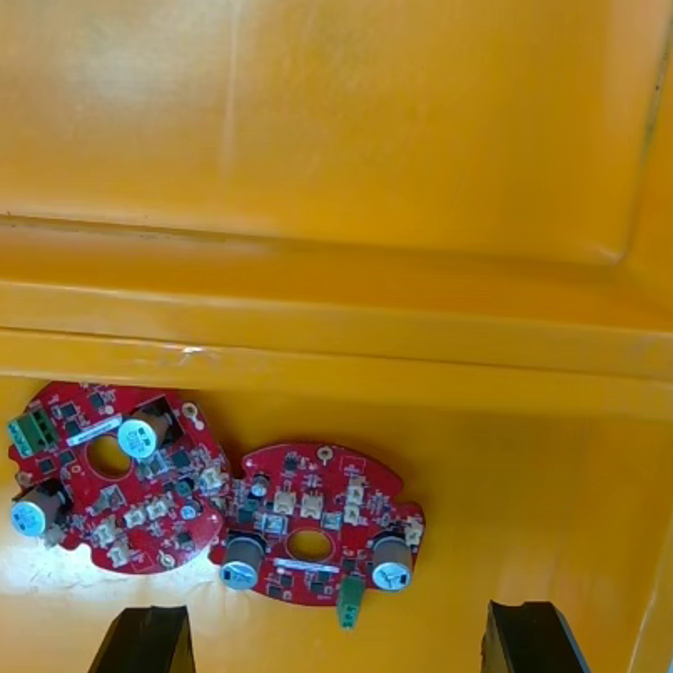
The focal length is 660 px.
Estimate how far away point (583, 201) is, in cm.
24.6
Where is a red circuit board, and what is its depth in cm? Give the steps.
Position in the image: (326, 490)
Edges: (223, 501), (417, 550)
Span in the image = sqrt((417 - 223)^2 + (550 - 501)^2) = 200 px
Actual span ≈ 8.4 cm
Depth = focal length * actual span / span in the image = 660 * 8.4 / 200 = 27.7 cm
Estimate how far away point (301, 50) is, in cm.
22.8
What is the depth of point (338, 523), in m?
0.27
